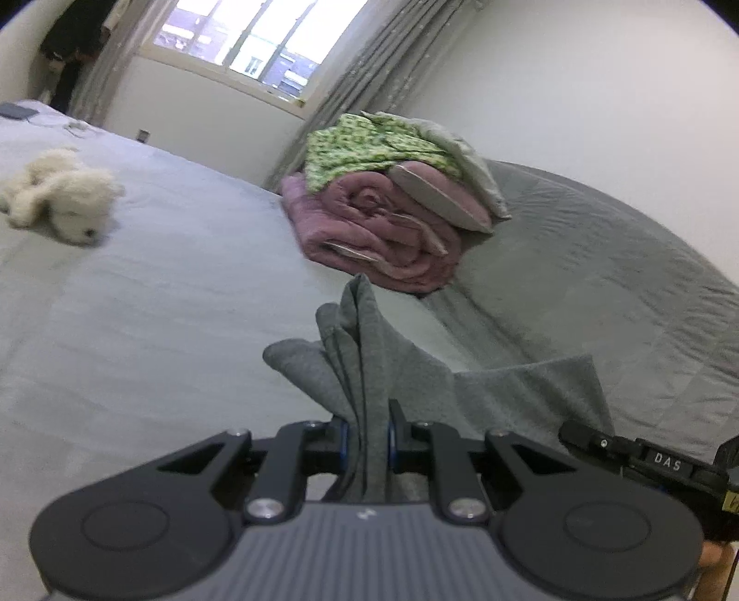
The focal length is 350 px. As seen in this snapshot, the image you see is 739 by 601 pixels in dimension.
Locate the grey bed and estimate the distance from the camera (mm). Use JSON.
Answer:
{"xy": [139, 323], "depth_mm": 366}

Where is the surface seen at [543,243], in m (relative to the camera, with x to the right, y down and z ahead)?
(0.538, -0.242, 0.927)

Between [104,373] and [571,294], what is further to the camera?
[571,294]

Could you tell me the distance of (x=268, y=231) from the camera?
937 mm

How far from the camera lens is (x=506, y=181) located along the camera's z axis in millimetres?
1153

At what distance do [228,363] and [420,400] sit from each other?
31.2cm

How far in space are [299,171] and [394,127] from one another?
1310 millimetres

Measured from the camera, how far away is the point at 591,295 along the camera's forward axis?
2.423ft

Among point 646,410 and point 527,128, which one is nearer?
point 646,410

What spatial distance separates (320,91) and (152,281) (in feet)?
7.551

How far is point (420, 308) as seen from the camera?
1.040 metres

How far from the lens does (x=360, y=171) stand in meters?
0.925

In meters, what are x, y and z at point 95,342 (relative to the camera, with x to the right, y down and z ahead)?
(-0.301, 0.021, 0.298)

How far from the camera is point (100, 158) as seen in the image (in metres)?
0.716

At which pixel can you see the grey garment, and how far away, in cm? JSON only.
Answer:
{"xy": [365, 351], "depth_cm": 13.9}

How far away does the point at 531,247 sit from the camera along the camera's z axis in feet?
3.124

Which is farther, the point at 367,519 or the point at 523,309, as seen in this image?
the point at 523,309

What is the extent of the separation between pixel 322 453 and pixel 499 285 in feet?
3.205

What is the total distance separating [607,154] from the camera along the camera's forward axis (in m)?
0.886
